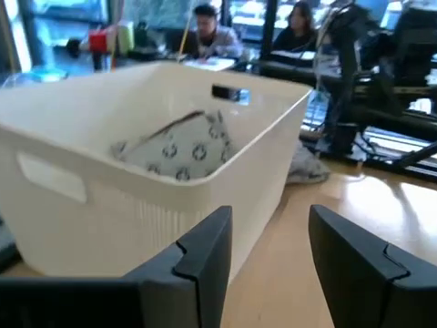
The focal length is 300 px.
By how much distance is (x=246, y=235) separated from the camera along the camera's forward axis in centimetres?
36.9

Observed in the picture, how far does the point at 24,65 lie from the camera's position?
4.012 meters

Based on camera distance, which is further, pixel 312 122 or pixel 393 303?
pixel 312 122

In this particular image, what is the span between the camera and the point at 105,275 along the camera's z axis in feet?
0.964

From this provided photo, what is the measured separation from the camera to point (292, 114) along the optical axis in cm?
37.4

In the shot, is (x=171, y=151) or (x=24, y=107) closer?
(x=24, y=107)

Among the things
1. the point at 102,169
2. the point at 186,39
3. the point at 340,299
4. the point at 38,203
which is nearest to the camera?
the point at 340,299

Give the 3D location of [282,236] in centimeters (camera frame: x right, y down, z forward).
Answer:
(10.5, 11.8, 47.3)

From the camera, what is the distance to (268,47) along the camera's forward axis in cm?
113.8

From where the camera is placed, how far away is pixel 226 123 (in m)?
0.528

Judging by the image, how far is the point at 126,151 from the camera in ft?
1.788

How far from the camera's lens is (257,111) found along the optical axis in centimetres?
49.4

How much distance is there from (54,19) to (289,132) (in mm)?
4541

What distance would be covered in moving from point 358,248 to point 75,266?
1.056 feet

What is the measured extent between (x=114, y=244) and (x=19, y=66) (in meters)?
4.560

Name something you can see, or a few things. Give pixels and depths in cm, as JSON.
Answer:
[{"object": "table", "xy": [371, 218], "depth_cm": 53.0}]

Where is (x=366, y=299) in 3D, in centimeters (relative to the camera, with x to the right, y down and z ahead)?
(3.3, 3.0, 6.4)

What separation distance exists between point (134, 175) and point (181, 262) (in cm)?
14.5
